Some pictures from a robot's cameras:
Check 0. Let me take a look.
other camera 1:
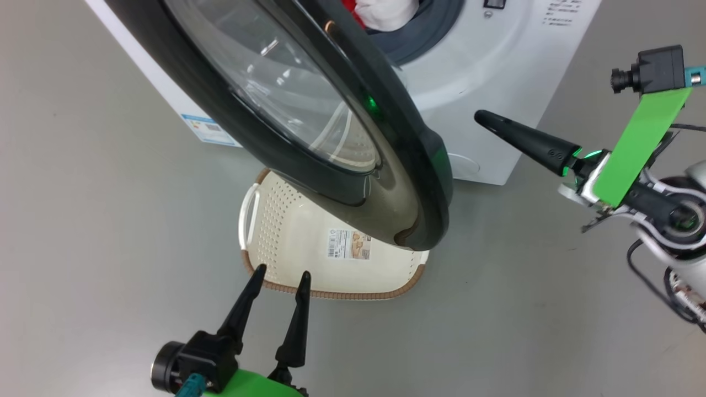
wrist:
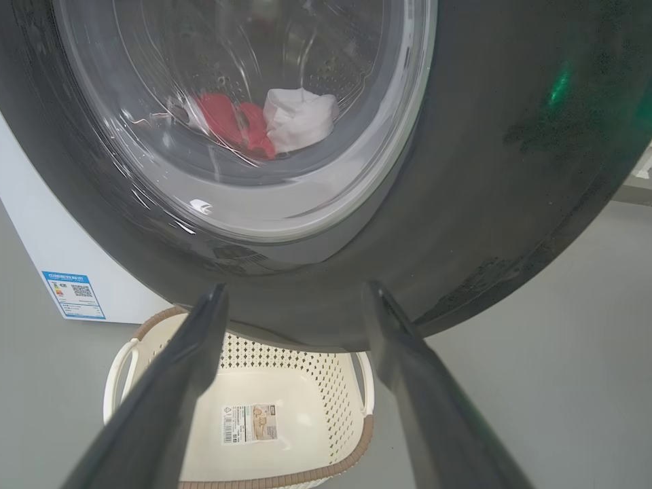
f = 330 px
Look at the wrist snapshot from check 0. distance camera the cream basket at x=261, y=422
Approx. 47 cm.
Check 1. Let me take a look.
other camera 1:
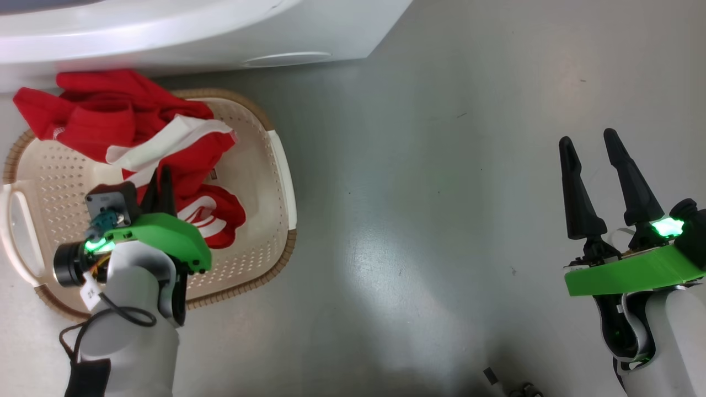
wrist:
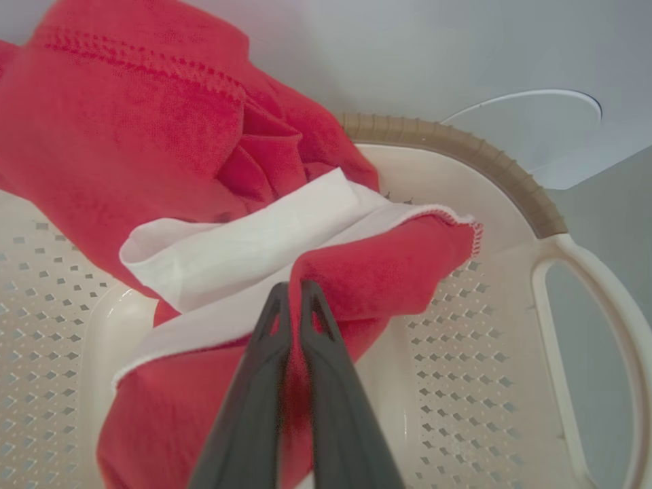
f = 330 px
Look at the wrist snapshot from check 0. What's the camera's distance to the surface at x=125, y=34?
Approx. 31 cm.
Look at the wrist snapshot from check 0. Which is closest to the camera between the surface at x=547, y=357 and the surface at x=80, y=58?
The surface at x=80, y=58.
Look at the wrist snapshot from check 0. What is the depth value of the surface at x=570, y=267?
Approx. 89 cm.
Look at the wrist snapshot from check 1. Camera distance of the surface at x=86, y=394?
Approx. 21 cm.
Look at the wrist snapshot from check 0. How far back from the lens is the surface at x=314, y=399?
Approx. 50 cm.
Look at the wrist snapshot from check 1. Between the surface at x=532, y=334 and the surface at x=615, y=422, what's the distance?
Approx. 27 cm.
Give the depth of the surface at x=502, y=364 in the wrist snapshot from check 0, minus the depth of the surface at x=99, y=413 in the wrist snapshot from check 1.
41 cm.
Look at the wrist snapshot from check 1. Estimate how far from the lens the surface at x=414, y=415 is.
Approx. 18 cm.
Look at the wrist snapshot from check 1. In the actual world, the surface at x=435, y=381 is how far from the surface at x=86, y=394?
Approx. 23 cm.
